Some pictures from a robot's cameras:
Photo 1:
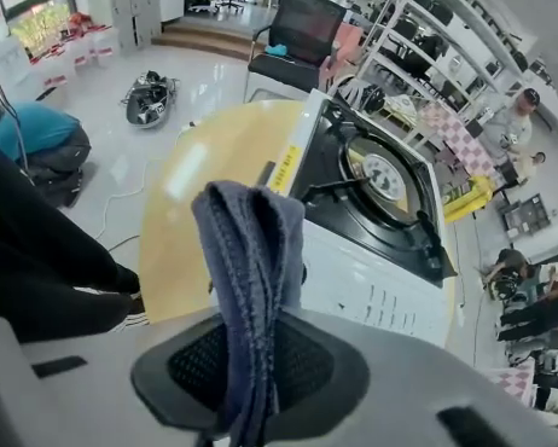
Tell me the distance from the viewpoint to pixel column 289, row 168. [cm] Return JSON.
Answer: {"value_cm": 17.3}
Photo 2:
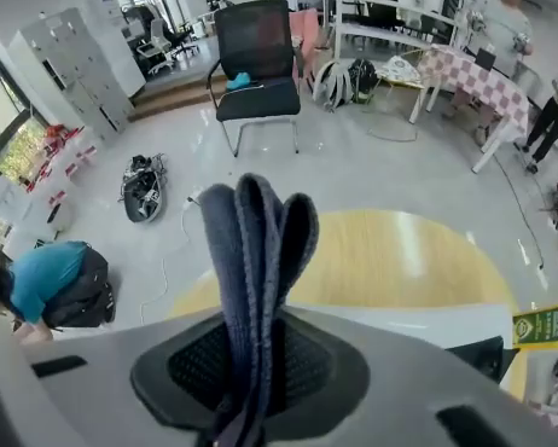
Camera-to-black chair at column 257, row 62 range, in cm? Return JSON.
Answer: {"value_cm": 95.5}
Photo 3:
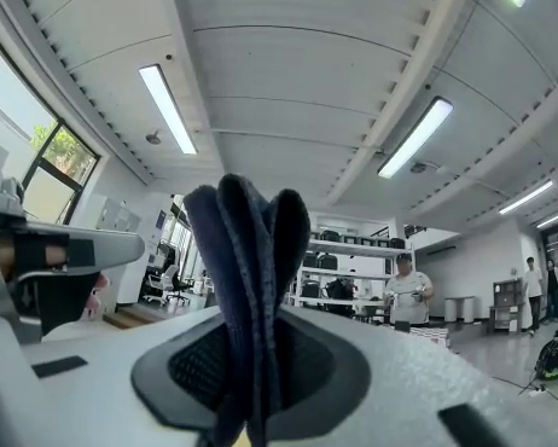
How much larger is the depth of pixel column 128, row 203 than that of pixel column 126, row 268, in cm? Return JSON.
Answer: {"value_cm": 39.2}
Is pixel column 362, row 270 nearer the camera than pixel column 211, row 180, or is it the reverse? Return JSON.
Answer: {"value": "pixel column 211, row 180"}
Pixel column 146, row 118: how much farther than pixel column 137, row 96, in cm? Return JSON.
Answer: {"value_cm": 36.9}
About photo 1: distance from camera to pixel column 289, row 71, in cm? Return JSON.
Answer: {"value_cm": 102.6}
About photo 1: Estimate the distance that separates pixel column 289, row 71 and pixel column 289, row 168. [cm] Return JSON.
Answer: {"value_cm": 130.3}
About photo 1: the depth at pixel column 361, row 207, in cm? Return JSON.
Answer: {"value_cm": 18.9}
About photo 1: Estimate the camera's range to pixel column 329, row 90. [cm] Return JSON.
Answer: {"value_cm": 175.8}
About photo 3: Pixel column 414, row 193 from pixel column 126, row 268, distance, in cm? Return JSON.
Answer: {"value_cm": 534.8}
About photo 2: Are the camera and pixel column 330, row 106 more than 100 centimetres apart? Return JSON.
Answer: {"value": true}
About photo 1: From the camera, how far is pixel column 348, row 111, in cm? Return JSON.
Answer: {"value_cm": 23.9}
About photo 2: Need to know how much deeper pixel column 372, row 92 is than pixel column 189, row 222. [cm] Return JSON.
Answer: {"value_cm": 41.8}
